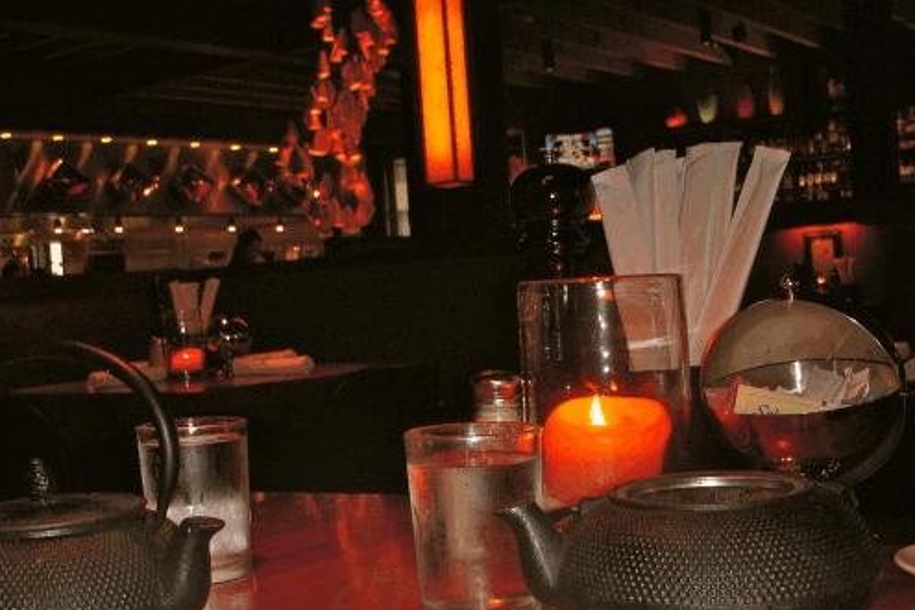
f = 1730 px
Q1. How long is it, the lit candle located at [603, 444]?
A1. 7.8 cm

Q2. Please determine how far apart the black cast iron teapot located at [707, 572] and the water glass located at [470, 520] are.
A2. 20.9 cm

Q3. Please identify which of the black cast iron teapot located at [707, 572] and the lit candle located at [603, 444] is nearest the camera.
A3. The black cast iron teapot

